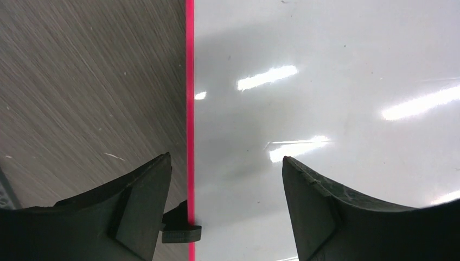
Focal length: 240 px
Estimate the left/right move needed to align the gripper with the red strip.
Answer:
Left 1.1 inches.
Along the gripper's pointing direction, would the red strip lie beyond a 2 inches advance?
Answer:
No.
